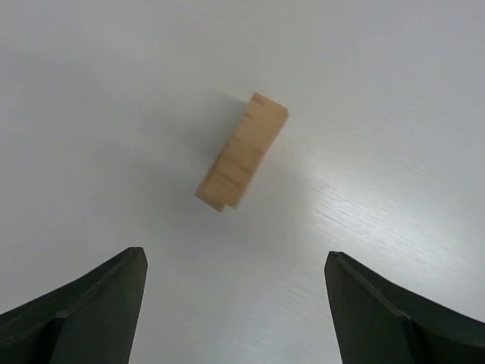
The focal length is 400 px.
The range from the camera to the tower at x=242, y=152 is 29 cm.
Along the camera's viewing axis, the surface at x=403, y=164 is 35 cm out.
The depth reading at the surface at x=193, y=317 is 37 cm.
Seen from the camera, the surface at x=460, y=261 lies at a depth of 34 cm.
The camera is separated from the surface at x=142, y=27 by 36 cm.
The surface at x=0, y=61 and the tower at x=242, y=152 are 26 cm apart.
